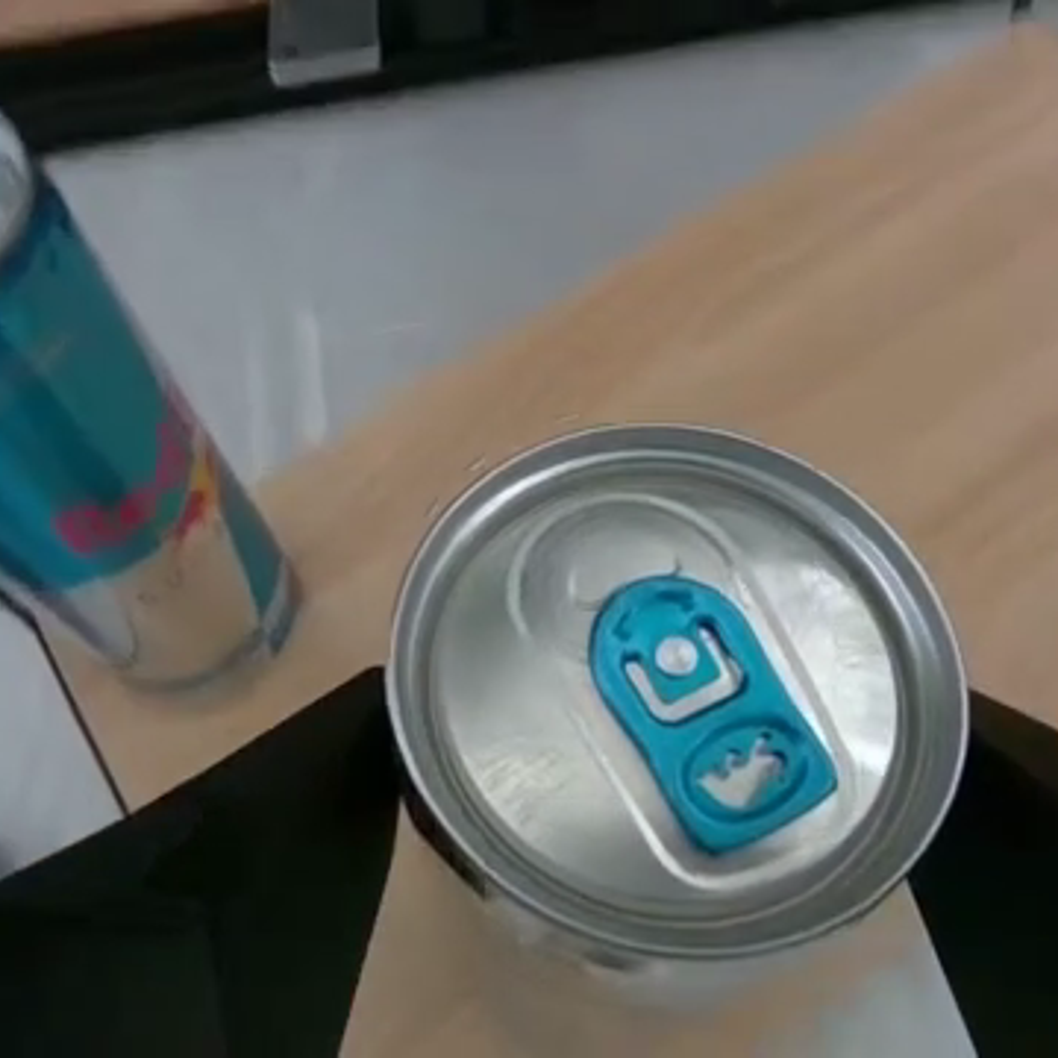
The estimated width of the can at [680, 706] is 5.2cm.
The camera is separated from the can at [680, 706] by 8.7cm.
